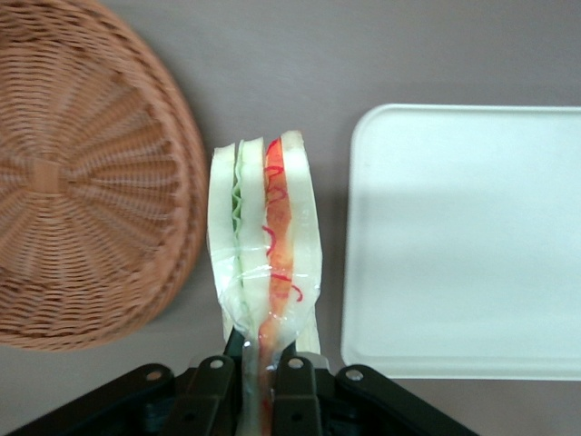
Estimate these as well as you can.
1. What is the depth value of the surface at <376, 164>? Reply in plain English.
It's roughly 12.4 inches from the lens.
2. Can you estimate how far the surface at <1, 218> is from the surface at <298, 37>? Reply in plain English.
roughly 12.1 inches
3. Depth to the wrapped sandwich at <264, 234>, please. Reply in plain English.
That's 5.7 inches.
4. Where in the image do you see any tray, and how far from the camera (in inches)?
<472, 236>, 13.0 inches
